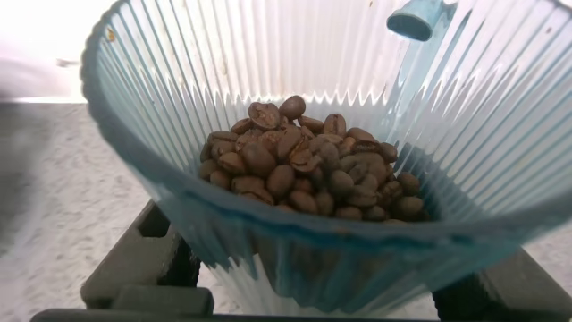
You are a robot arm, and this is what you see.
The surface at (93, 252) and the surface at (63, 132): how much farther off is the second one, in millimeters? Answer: 58mm
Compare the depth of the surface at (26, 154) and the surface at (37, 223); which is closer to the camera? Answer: the surface at (37, 223)
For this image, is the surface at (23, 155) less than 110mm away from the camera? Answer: nope
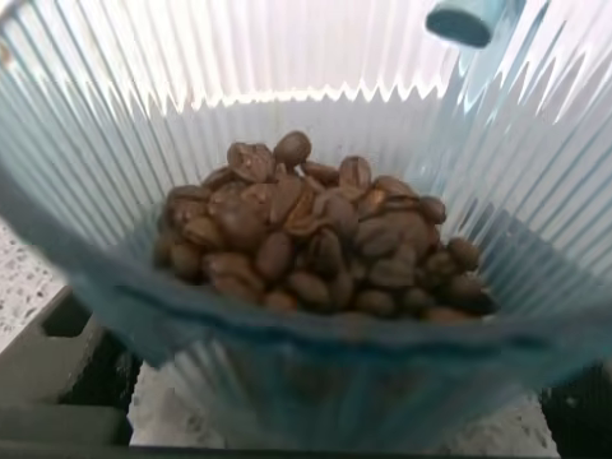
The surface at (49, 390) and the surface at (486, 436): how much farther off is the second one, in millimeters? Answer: 52mm
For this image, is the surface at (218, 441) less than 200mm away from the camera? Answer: yep
